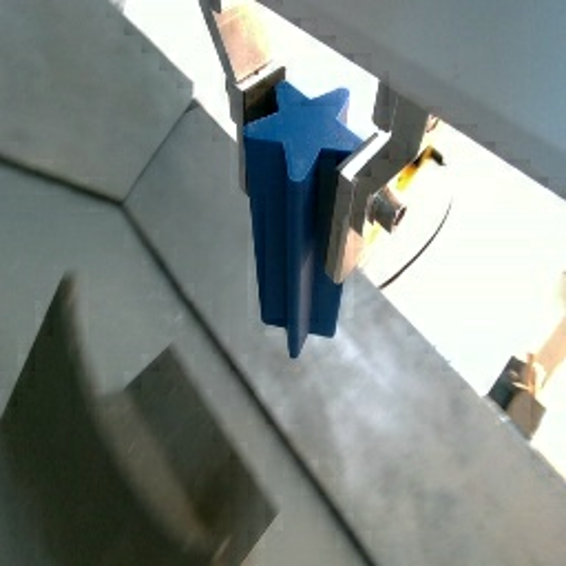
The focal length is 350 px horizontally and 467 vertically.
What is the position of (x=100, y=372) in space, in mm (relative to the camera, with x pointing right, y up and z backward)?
(-128, -48, -252)

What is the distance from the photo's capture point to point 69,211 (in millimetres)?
381

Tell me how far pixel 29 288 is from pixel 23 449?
0.404ft

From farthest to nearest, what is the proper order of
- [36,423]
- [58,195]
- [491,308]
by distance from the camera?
[491,308], [58,195], [36,423]

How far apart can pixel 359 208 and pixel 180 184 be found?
0.438 m

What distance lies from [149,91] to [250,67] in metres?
0.458

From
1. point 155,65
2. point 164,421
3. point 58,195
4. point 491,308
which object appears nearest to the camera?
point 164,421

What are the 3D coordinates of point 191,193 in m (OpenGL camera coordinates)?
(-0.122, 0.099, -0.496)

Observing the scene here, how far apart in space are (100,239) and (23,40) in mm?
173

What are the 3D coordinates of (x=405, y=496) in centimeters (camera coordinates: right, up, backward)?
(12.6, -15.5, -33.6)

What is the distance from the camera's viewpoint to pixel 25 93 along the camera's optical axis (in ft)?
1.196

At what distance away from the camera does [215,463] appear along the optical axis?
0.228m

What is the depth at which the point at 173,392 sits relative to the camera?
24.7 centimetres

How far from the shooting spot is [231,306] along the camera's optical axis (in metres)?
0.413

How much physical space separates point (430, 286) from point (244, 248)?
284mm

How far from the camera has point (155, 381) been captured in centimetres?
25.0

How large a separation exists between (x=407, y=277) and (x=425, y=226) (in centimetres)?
6.5

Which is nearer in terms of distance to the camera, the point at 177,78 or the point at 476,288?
the point at 476,288

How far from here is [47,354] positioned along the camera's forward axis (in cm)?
16.5

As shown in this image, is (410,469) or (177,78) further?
(177,78)

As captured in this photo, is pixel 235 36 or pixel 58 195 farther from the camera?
pixel 58 195

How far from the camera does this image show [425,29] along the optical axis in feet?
0.220

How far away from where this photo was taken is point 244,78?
0.422ft
